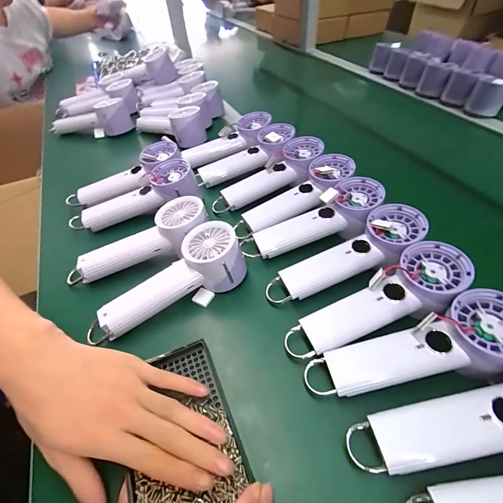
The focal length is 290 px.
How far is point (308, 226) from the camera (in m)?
0.36
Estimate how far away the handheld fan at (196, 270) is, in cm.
33.8
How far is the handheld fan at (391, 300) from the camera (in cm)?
30.1
